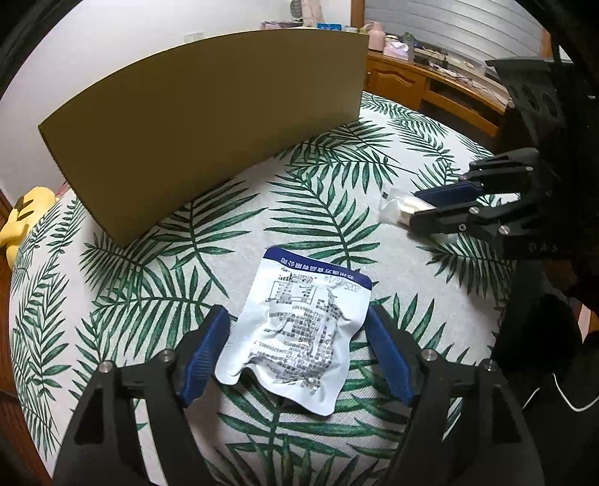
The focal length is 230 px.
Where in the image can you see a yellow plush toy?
[26,217]

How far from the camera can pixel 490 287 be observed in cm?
12.3

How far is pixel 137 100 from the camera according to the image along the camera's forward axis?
8.7 centimetres

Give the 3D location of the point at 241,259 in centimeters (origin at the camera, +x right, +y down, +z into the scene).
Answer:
(-3.5, 0.7, 14.2)

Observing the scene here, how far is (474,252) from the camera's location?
0.142 meters

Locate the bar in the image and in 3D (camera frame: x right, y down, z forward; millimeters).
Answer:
(408,208), at (80, -29, 151)

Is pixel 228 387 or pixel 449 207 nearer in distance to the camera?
pixel 228 387

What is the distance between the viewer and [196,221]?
16.0 cm

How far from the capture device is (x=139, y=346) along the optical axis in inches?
4.13

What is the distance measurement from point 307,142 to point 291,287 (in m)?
0.168

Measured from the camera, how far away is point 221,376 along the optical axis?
0.313ft

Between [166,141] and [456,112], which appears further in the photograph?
[456,112]

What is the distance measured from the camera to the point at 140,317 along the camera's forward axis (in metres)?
0.115

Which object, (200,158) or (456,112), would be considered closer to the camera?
(200,158)

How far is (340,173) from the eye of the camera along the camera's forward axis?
193mm

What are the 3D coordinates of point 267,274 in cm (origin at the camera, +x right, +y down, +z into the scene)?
(-1.7, 1.4, 12.8)

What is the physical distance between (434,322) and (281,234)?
4.46 inches

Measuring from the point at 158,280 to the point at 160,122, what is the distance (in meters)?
0.103

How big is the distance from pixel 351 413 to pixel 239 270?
0.337ft
